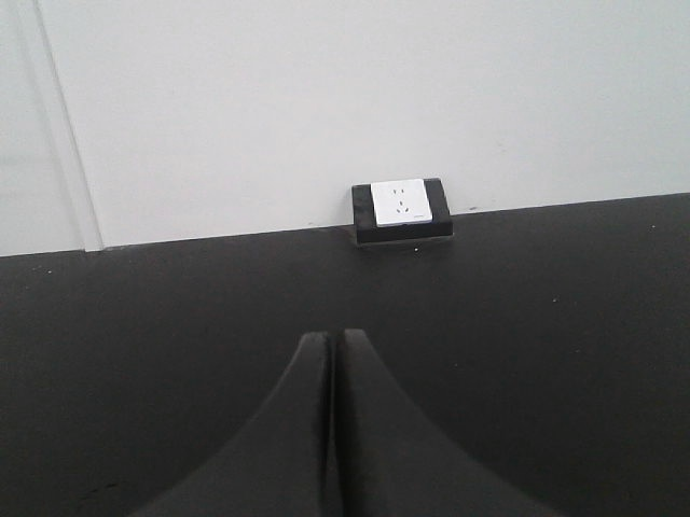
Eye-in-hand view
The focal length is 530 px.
Along the viewing direction, how far away is point (333, 237)? A rough figure will do.
=> 0.84 metres.
Which is the far one, point (142, 458) or the socket block @ (401, 211)?
=> The socket block @ (401, 211).
Give the depth of point (243, 307) relative to the camera. A rough figure will do.
=> 0.66 metres.
What's the z-distance of point (154, 364) from the camera? A rough figure will do.
=> 0.56 metres.
What distance separates point (307, 192) from the camera? A rough figure will do.
=> 0.87 metres.
how far between the socket block @ (401, 211) and point (484, 108)
A rough figure will do.
=> 0.21 metres.
How far away from the viewer does point (579, 427) sit? A rough figure will do.
=> 0.43 metres.
How far away does point (484, 108) sit from the point where this was shot? A rough figure will do.
=> 0.83 metres.
